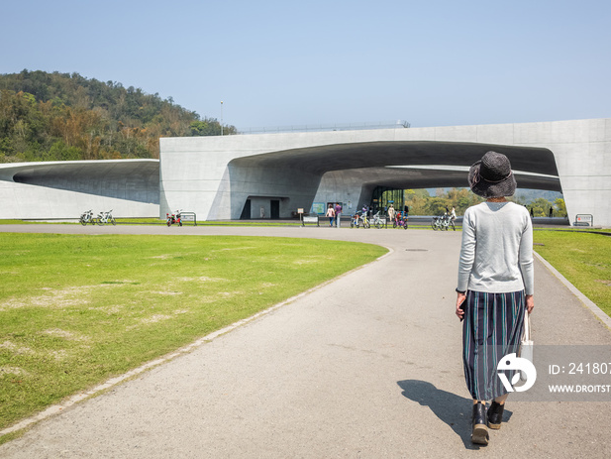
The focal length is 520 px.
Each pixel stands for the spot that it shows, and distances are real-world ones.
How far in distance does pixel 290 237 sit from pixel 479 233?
70.2 ft

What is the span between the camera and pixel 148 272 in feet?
39.1

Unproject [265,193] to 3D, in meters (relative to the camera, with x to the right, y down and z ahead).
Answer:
(-4.16, -3.76, 55.02)

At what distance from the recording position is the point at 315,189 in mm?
68366

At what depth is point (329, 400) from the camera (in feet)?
13.7

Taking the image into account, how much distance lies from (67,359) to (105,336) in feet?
2.95

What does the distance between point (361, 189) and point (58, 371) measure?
243ft

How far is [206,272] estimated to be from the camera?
11.9 m

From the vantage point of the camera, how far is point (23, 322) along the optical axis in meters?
6.87

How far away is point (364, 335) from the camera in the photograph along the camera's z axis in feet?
20.8

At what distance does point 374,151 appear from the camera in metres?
50.0

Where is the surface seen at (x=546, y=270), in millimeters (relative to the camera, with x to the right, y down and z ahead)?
(5935, 1001, 12657)

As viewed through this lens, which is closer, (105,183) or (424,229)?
(424,229)

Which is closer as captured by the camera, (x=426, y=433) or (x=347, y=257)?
(x=426, y=433)

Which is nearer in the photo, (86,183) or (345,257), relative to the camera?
(345,257)

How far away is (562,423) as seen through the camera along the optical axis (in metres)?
3.76

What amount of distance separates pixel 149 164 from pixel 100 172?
7.18 metres

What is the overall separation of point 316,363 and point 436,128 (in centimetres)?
3965

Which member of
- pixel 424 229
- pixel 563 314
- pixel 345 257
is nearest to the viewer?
pixel 563 314

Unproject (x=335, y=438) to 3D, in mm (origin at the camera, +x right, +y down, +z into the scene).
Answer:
(202, 1412, 3511)

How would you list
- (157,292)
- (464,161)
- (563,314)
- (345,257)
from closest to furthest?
(563,314) < (157,292) < (345,257) < (464,161)

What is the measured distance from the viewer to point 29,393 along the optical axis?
4.34m

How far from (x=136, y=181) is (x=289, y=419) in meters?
61.2
